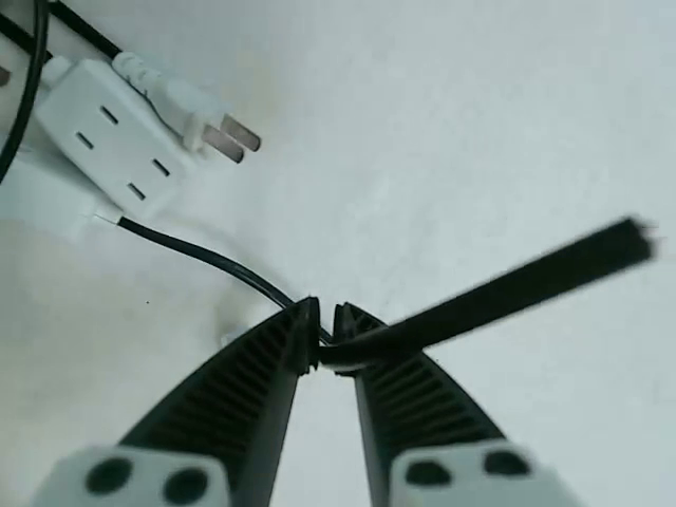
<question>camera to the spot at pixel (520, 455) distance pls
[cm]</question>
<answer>7.6 cm</answer>
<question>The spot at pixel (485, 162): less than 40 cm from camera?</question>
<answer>yes</answer>
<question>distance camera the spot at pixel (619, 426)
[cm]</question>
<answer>23.9 cm</answer>
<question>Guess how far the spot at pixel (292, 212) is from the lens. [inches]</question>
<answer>7.5 in</answer>
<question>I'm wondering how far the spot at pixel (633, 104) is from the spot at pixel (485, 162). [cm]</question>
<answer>6.2 cm</answer>
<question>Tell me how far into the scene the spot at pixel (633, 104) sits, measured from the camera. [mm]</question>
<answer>191 mm</answer>
